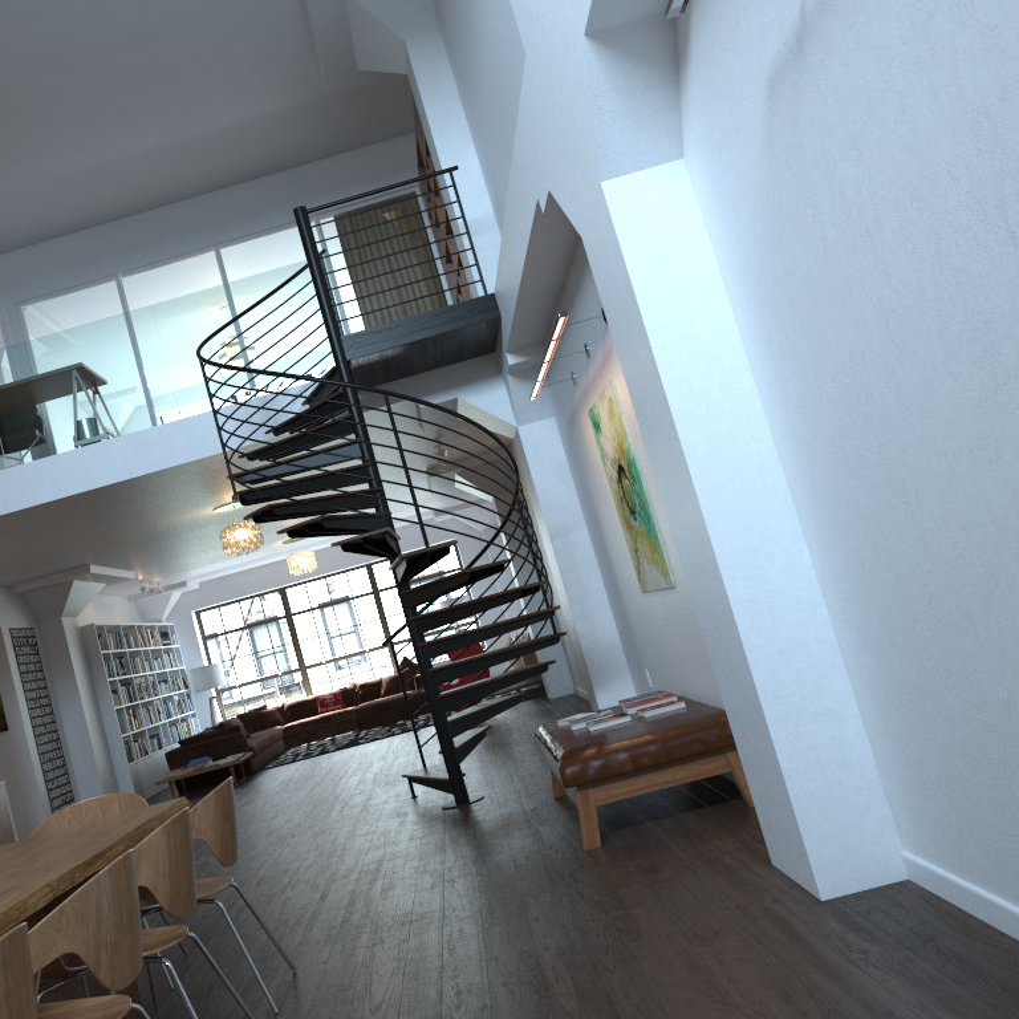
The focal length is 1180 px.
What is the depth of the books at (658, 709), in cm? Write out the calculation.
Edge pixels: (637, 715), (685, 702)
Actual size ~ 26.2 cm
Size in the image = sqrt((685 - 637)**2 + (715 - 702)**2) = 50 px
Distance from the camera = focal length * actual size / size in the image = 1180 * 26.2 / 50 = 618.3 cm
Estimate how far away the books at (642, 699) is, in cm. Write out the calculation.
Edge pixels: (620, 705), (673, 694)
Actual size ~ 31.6 cm
Size in the image = sqrt((673 - 620)**2 + (705 - 694)**2) = 54 px
Distance from the camera = focal length * actual size / size in the image = 1180 * 31.6 / 54 = 690.5 cm
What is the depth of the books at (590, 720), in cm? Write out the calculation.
Edge pixels: (570, 729), (611, 710)
Actual size ~ 24.9 cm
Size in the image = sqrt((611 - 570)**2 + (729 - 710)**2) = 45 px
Distance from the camera = focal length * actual size / size in the image = 1180 * 24.9 / 45 = 652.9 cm
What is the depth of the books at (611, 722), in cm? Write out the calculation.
Edge pixels: (587, 728), (630, 716)
Actual size ~ 24.2 cm
Size in the image = sqrt((630 - 587)**2 + (728 - 716)**2) = 45 px
Distance from the camera = focal length * actual size / size in the image = 1180 * 24.2 / 45 = 634.6 cm
